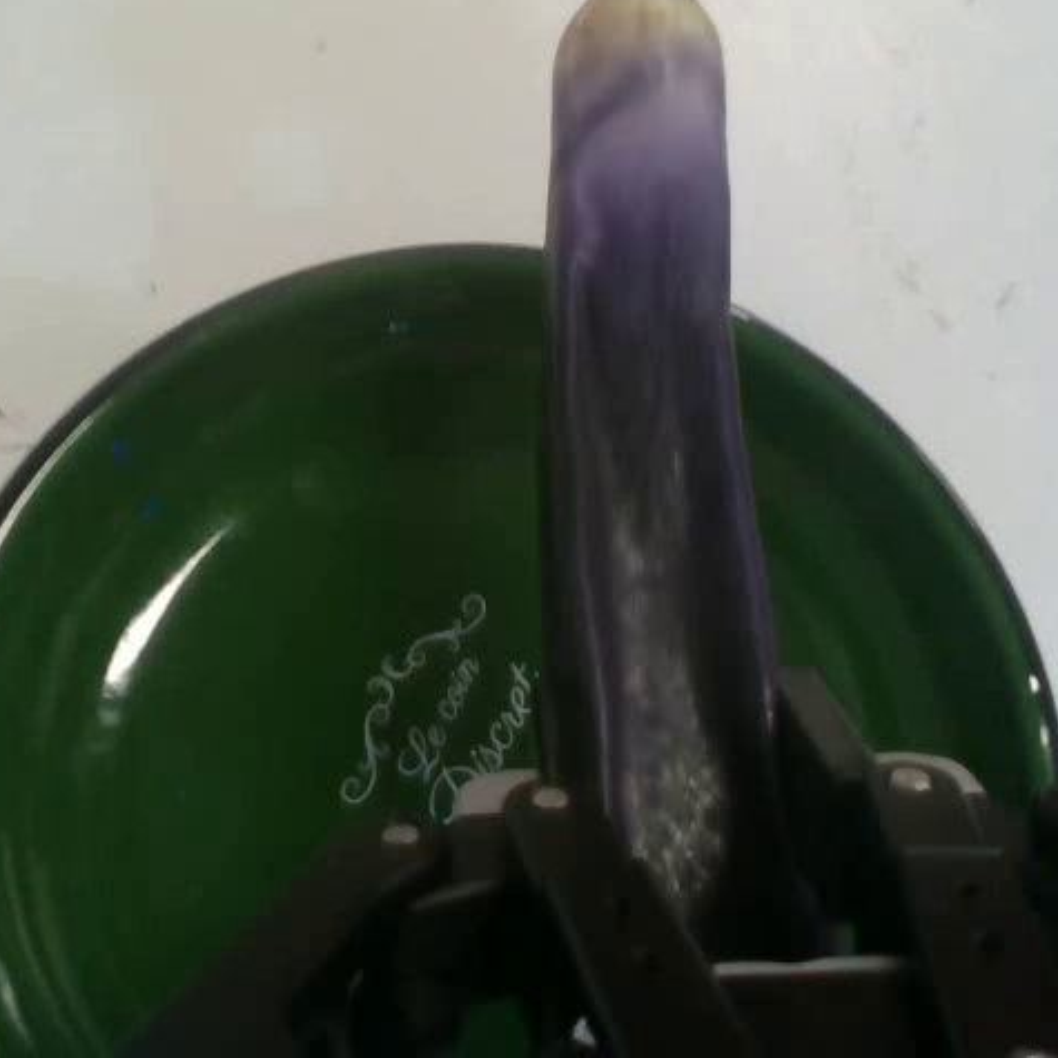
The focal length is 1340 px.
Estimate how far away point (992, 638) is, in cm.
28.1
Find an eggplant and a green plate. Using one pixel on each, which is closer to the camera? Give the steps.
Eggplant: at (660, 633), depth ≈ 17.9 cm
Green plate: at (239, 618), depth ≈ 29.7 cm
Depths: 17.9 < 29.7
Closer: eggplant
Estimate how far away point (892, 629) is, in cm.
29.7
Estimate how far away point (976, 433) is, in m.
0.33
